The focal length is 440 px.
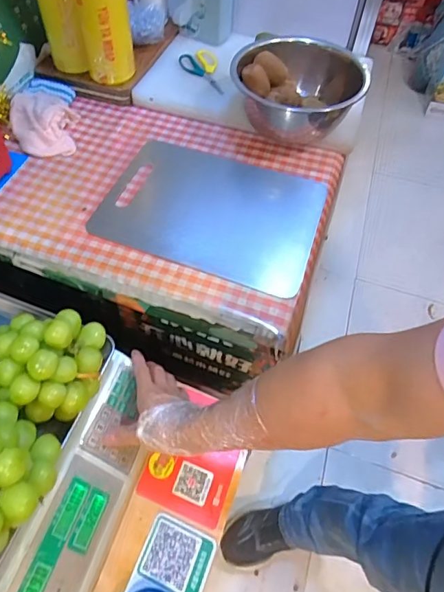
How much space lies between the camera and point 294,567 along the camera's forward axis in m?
1.199

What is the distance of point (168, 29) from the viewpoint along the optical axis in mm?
875

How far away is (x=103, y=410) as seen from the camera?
24.40 inches

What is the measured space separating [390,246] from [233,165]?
4.397 ft

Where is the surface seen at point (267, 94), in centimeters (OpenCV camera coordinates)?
(8.0, -35.6, 74.1)

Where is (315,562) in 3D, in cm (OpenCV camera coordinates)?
(22.2, 62.7, 120.3)

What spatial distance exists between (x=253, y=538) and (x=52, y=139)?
0.993 meters

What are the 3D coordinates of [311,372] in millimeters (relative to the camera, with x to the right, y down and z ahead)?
(78, 65, 417)

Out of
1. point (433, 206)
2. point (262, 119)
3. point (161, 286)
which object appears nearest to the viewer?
point (161, 286)

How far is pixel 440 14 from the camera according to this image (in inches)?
87.56

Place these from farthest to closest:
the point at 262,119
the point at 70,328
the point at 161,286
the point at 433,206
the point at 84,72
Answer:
the point at 433,206, the point at 84,72, the point at 262,119, the point at 161,286, the point at 70,328

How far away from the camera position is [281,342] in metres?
0.599

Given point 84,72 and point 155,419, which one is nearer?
point 155,419

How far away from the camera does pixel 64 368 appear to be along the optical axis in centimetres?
51.6

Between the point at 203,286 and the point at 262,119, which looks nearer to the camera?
the point at 203,286

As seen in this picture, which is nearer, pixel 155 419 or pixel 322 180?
pixel 155 419

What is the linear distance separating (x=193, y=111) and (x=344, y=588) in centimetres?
114.5

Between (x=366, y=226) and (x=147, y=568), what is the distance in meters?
1.626

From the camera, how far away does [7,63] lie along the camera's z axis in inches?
29.65

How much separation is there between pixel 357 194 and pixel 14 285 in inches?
63.15

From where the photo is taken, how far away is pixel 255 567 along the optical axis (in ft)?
3.917

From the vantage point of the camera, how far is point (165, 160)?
28.59 inches

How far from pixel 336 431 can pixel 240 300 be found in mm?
233
